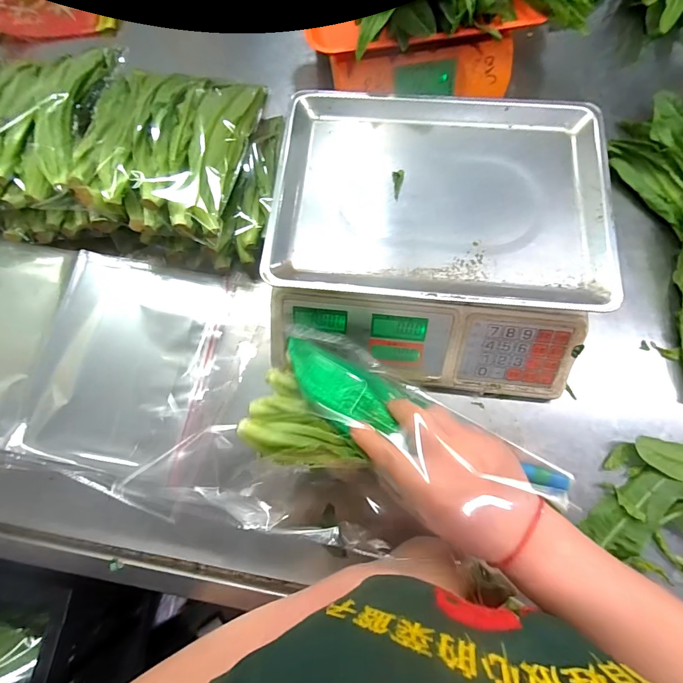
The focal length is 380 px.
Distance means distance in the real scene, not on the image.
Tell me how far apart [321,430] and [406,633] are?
0.144 metres

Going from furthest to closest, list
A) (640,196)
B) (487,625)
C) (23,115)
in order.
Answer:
1. (640,196)
2. (23,115)
3. (487,625)

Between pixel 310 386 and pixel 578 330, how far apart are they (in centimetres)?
28.0

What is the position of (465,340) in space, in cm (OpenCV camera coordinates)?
(13.2, -0.1, 40.6)

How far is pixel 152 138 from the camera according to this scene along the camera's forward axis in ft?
1.369

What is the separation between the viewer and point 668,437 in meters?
0.432

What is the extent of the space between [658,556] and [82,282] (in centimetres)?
71.7

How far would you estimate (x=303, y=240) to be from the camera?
390mm

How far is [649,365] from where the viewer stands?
1.513ft

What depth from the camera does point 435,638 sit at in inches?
8.07

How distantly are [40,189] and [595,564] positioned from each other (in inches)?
24.48

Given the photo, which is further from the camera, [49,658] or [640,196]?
[640,196]

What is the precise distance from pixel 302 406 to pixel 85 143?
0.382 m

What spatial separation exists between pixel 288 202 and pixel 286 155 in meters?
0.059

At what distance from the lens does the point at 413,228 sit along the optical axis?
401 millimetres

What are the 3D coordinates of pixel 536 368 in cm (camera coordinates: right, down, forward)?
(21.1, 2.9, 41.2)

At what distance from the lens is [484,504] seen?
0.851 ft

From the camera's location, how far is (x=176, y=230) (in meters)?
0.408

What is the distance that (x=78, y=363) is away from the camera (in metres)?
0.456

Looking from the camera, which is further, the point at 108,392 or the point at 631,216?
the point at 631,216

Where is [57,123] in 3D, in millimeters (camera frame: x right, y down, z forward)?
(-312, -240, 419)

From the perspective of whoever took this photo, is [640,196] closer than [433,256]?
No

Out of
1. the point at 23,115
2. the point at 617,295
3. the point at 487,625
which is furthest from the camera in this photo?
the point at 23,115
